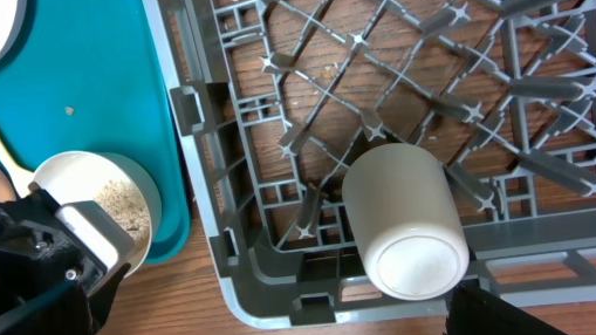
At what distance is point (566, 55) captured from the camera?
26.9 cm

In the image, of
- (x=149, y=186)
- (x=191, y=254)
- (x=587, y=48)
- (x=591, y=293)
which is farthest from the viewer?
(x=191, y=254)

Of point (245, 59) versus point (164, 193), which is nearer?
point (245, 59)

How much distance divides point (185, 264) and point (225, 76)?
188 mm

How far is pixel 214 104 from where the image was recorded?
273mm

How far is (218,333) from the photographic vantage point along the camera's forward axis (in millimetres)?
379

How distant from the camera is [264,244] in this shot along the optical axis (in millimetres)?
307

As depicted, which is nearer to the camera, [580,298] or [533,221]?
[580,298]

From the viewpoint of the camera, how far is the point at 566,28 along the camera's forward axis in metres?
0.263

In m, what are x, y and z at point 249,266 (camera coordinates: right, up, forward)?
(-0.036, -0.072, 0.277)

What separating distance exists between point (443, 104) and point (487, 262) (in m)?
0.107

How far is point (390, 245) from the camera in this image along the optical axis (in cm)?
20.8

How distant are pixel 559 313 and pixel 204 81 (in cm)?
33.6

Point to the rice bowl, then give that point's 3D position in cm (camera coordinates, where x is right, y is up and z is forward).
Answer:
[112, 193], at (-17.0, -2.4, 33.7)

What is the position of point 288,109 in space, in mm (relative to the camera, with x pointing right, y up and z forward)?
(-8, 47, 310)

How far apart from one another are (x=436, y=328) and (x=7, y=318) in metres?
0.351

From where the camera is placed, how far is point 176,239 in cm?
34.1

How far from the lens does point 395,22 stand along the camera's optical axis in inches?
11.22

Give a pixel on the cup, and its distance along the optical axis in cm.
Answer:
(404, 218), 21.0 cm
